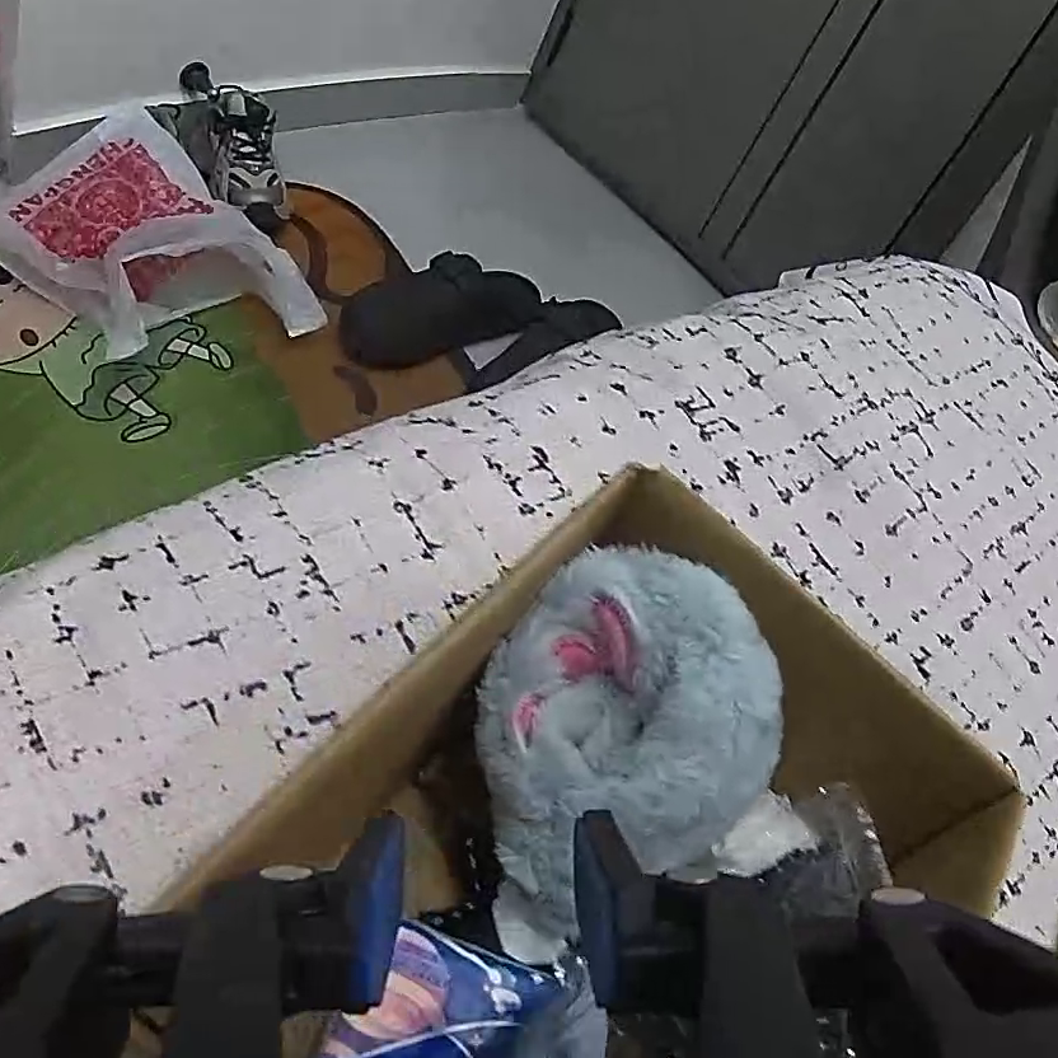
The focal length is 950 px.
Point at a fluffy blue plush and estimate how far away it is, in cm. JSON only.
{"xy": [631, 700], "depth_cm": 24.1}
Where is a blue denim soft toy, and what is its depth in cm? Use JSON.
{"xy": [429, 1011], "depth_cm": 22.4}
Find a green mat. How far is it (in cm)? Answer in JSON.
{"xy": [20, 397], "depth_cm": 86.7}
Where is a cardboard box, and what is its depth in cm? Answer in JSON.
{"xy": [870, 700], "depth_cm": 26.1}
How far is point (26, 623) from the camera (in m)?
0.27
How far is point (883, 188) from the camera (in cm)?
114.4
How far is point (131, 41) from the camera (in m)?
1.00
